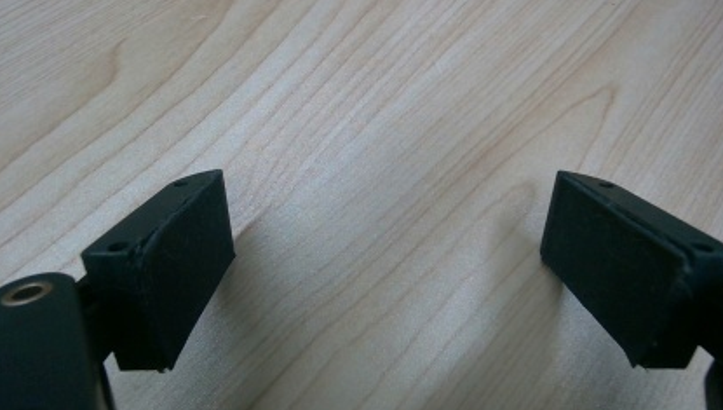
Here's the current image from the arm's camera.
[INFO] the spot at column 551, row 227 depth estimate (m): 0.09
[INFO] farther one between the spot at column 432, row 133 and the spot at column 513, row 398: spot at column 432, row 133
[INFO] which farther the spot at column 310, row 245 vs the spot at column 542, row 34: spot at column 542, row 34
